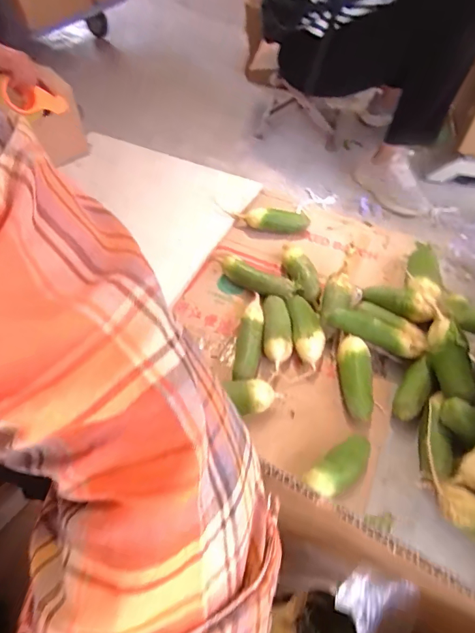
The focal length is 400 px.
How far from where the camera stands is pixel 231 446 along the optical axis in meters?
0.163

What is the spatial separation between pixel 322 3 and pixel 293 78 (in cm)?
20.1

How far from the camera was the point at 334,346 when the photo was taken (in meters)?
0.814

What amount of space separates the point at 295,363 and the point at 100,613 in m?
0.682

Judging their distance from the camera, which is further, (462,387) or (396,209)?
(396,209)

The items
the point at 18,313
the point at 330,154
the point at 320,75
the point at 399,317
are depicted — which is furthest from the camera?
the point at 330,154

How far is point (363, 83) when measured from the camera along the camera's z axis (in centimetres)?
112.3

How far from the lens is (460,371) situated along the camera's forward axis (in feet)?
2.261

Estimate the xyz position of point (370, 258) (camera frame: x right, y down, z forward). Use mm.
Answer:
(338, -146, 1011)

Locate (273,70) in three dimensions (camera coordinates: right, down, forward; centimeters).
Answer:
(10.6, -73.6, 119.3)

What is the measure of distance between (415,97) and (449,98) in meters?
0.117

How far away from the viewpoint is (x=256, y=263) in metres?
0.982

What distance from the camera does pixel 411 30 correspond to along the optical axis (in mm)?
1073

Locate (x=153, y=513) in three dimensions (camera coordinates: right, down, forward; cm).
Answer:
(-2.7, 6.2, 12.6)

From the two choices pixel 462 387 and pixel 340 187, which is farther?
pixel 340 187

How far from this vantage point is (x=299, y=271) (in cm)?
90.7

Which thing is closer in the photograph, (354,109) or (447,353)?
(447,353)

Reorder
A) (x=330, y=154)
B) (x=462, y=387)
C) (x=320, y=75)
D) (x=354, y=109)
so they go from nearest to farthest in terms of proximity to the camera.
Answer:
(x=462, y=387), (x=320, y=75), (x=330, y=154), (x=354, y=109)

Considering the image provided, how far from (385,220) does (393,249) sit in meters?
0.132

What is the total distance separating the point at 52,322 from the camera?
123mm

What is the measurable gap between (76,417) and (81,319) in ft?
0.102

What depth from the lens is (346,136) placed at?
136.1 cm

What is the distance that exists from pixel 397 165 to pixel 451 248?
30.2 cm
